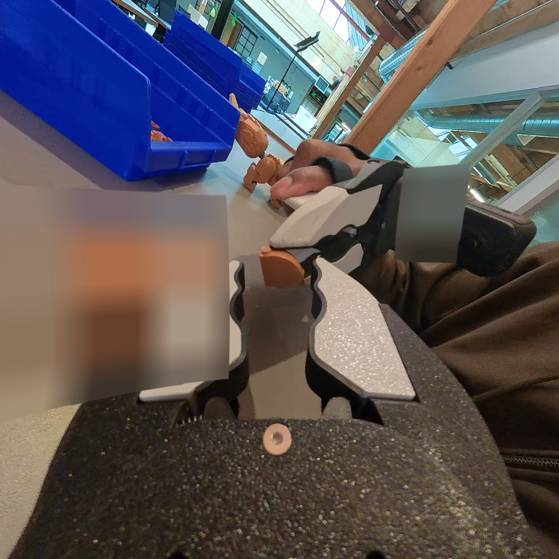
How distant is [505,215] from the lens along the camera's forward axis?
0.516 ft

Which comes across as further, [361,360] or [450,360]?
[450,360]

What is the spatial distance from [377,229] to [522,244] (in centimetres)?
8.8

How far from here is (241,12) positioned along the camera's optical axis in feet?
15.99

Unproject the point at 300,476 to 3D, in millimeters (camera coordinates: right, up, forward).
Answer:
(4, -37, 44)

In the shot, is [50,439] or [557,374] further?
[557,374]

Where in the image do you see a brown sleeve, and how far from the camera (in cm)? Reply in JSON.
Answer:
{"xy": [468, 332], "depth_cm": 30.6}

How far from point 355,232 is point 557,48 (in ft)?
13.08

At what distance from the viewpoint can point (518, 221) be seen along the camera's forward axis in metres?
0.15

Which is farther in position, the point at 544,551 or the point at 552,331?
the point at 552,331

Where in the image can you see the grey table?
(235, 193)

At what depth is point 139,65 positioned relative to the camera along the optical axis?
0.36 meters

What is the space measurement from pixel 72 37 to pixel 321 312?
291 mm

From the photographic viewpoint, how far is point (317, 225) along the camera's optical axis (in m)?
0.14

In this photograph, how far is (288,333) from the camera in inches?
9.57

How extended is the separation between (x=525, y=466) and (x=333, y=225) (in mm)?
253

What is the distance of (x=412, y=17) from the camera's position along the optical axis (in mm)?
4272

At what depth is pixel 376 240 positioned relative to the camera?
0.20 meters

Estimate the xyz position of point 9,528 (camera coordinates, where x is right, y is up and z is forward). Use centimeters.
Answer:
(-9.6, -8.9, 8.3)
